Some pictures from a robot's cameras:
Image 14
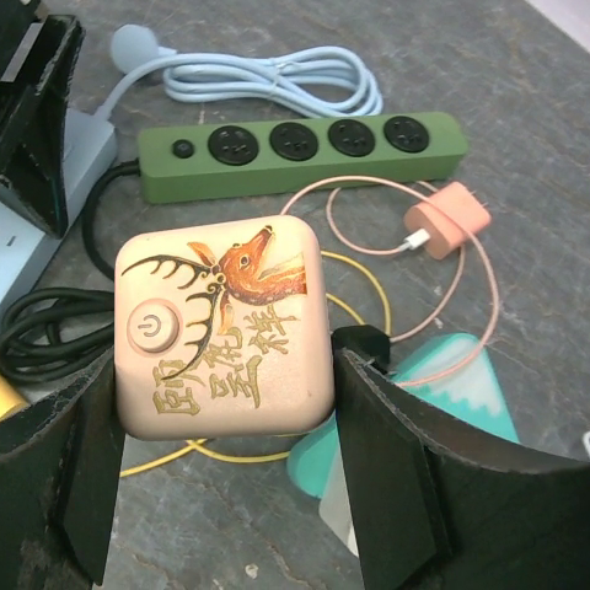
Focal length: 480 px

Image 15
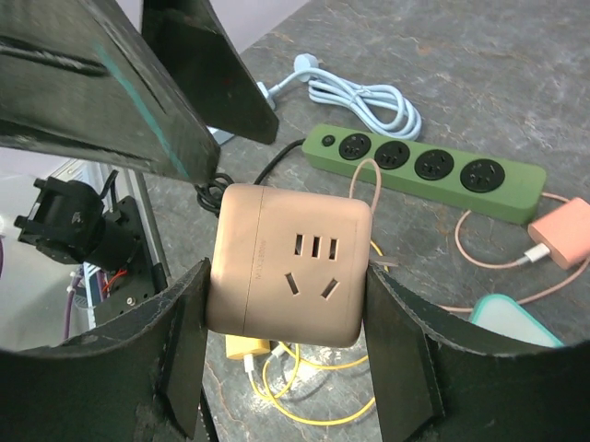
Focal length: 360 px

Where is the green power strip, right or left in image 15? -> right
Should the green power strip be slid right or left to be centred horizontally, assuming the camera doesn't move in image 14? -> right
